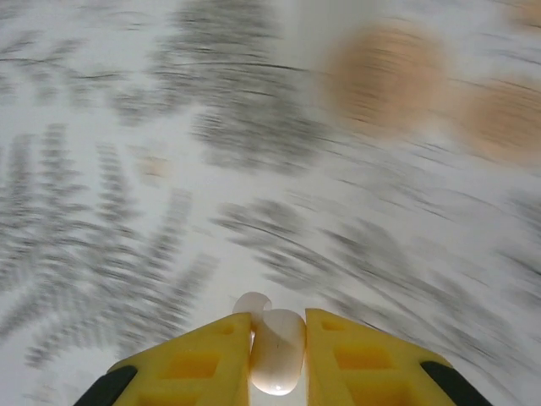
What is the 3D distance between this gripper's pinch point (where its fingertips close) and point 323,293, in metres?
0.025

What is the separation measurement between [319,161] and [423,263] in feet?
0.159

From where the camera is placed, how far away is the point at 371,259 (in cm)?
11.0

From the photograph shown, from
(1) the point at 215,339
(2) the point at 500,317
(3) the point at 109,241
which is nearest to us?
(1) the point at 215,339

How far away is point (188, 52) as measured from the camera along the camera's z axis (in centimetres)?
13.5

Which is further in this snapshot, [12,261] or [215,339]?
[12,261]

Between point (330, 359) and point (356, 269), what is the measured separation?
0.161 ft

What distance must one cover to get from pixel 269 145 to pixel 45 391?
0.137 metres

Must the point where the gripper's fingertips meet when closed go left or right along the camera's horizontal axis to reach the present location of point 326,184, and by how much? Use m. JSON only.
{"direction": "right", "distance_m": 0.018}

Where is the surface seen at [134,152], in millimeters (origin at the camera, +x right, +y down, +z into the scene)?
(-57, -21, 137)

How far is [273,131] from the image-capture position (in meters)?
0.123

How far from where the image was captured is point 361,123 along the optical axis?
0.115m

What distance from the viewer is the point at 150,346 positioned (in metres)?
0.126

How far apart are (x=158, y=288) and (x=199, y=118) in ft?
0.224

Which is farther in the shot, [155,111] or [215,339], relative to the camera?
[155,111]

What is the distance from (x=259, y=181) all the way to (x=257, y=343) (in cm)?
5.8

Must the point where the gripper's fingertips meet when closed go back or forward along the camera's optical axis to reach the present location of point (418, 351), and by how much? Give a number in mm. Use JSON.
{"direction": "back", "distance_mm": 26}

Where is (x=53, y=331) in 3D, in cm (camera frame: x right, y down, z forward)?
(-9.3, 5.4, 13.8)

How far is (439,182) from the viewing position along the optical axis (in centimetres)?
10.7

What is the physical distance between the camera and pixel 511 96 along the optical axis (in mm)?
104

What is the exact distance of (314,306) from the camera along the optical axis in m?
0.113

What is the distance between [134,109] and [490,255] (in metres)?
0.143

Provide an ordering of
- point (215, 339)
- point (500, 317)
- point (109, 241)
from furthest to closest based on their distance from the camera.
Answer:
point (109, 241) > point (500, 317) > point (215, 339)

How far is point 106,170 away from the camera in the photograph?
0.139m

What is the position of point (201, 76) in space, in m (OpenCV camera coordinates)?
(-0.029, -0.051, 0.132)

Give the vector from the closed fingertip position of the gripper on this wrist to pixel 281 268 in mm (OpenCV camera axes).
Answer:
(2, -12, 24)

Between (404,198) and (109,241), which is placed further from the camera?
(109,241)
